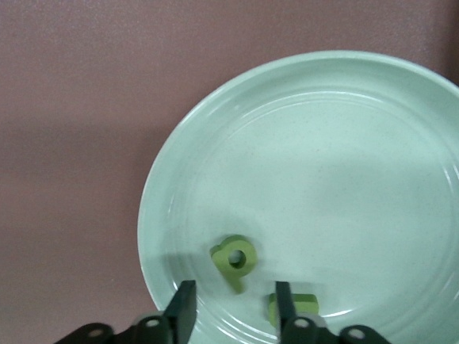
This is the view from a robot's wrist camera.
how far from the green plate located at <330, 128> are the gripper tips right now
Approx. 10.9 cm.

